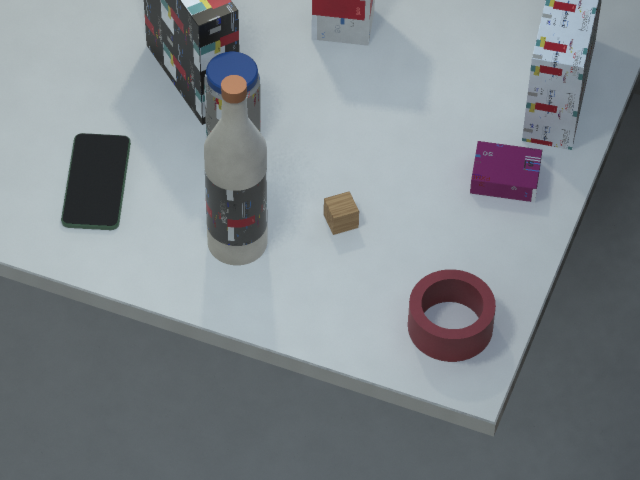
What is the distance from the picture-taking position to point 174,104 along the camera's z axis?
3.25 meters

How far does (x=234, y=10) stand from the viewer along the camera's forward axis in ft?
10.13

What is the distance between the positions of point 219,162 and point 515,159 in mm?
434

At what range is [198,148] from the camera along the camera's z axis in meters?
3.20

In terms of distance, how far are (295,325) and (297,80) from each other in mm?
402

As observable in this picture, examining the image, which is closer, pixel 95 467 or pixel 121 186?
pixel 121 186

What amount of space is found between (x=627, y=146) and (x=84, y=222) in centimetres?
126.0

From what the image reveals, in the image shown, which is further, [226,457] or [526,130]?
[226,457]

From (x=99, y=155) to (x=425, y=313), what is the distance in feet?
1.58

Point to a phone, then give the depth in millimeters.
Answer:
(96, 181), 3153 millimeters

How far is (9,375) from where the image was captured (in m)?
3.77

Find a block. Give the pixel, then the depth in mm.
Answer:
(341,213), 3092 mm

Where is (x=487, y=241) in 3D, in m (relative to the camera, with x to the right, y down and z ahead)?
(0.213, 0.002, 3.112)

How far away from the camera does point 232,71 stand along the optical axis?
3.08 meters

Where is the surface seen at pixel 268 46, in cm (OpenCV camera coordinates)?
(-7.0, -26.1, 331.0)

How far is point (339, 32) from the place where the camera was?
3.30 meters

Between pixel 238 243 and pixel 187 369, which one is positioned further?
pixel 187 369

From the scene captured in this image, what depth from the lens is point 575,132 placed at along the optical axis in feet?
10.55

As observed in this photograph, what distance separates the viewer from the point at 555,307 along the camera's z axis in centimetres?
386.4
